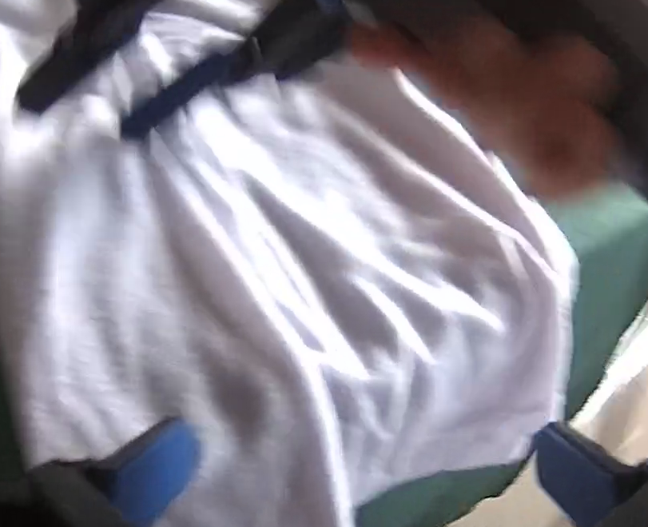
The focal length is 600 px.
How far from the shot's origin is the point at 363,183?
242mm

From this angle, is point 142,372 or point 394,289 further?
point 394,289

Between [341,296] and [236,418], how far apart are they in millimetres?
56

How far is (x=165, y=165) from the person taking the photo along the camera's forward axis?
0.708 feet

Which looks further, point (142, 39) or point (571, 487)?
point (142, 39)

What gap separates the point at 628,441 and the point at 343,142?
111.3 cm

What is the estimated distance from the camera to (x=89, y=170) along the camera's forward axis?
208 mm

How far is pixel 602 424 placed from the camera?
109.2 cm

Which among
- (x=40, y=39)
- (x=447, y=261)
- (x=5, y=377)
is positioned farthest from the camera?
(x=40, y=39)

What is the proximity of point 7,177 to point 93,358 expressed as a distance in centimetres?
8.4

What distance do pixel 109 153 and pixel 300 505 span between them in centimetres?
14.7

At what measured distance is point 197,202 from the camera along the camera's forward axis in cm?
20.5

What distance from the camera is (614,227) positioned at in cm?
26.7

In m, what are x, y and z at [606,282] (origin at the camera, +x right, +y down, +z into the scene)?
(0.154, 0.010, 0.297)

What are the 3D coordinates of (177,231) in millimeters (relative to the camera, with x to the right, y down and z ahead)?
(-50, -11, 195)

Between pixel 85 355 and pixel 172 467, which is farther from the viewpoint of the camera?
pixel 85 355

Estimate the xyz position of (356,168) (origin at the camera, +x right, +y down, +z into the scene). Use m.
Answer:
(0.014, -0.040, 0.248)

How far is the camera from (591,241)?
0.255 metres

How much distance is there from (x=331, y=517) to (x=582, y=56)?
0.458 ft

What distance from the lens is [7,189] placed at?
190 mm

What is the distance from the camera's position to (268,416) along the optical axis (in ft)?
0.538

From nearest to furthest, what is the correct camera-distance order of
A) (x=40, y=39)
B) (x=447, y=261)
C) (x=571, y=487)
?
(x=571, y=487), (x=447, y=261), (x=40, y=39)

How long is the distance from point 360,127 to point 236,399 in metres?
0.147
